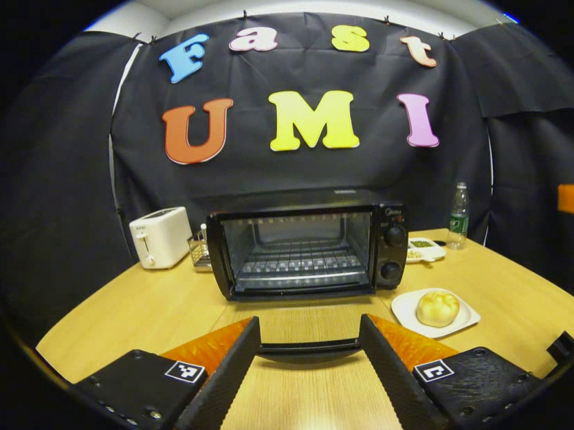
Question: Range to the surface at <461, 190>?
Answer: about 44.1 cm

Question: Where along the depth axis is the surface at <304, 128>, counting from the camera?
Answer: about 74.8 cm

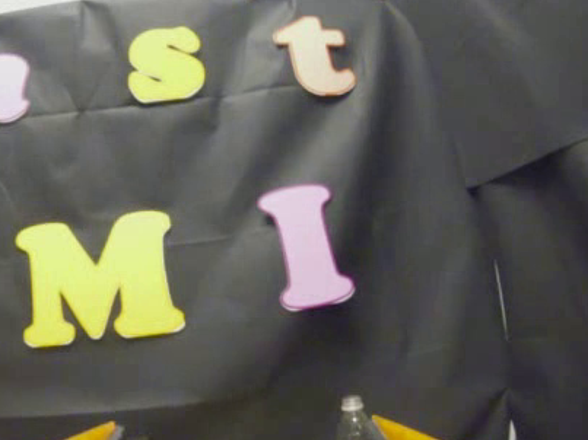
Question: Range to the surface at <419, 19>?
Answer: about 126.2 cm

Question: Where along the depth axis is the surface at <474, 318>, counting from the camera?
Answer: about 106.0 cm

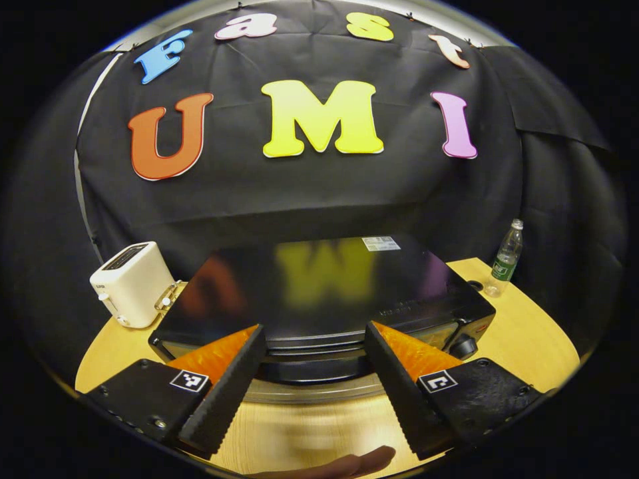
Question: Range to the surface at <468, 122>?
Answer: about 47.4 cm

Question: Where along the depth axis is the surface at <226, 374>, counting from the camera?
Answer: about 7.4 cm

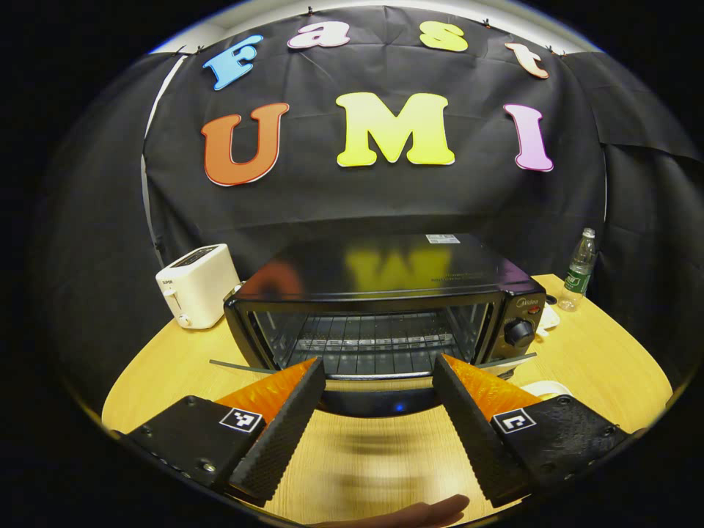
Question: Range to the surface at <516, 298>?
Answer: about 17.0 cm

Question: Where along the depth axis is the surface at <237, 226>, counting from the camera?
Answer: about 63.2 cm

